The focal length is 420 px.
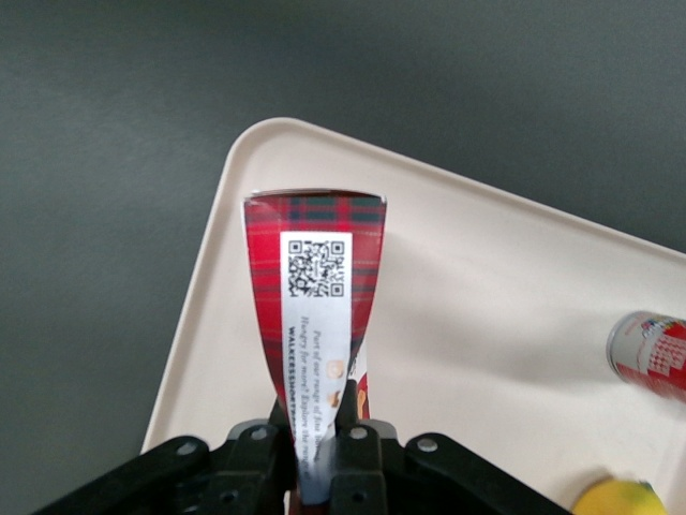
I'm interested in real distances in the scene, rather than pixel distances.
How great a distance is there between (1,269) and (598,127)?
1.287 ft

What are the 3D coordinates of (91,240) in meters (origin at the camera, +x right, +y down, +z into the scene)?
(-0.155, -0.014, 0.252)

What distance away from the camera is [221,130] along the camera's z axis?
0.836ft

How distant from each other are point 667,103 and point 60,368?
1.434ft

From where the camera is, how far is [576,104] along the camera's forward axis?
10.98 inches

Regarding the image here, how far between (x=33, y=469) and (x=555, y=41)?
43.4 centimetres

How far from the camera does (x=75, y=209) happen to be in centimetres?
24.9

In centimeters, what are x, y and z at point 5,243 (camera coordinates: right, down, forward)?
(-20.3, -1.2, 24.6)

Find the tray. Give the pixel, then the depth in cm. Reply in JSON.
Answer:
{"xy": [461, 311], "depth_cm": 27.9}

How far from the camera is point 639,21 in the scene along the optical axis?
0.917 ft

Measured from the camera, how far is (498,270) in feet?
0.919

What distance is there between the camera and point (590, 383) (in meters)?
0.295

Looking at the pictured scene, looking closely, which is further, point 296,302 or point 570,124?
point 570,124

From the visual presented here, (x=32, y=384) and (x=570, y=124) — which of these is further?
(x=570, y=124)

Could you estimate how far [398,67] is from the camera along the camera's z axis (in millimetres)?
264

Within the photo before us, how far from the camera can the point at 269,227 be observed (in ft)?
0.368

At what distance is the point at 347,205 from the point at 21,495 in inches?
11.71

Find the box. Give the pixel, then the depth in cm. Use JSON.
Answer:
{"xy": [316, 279], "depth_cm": 11.4}
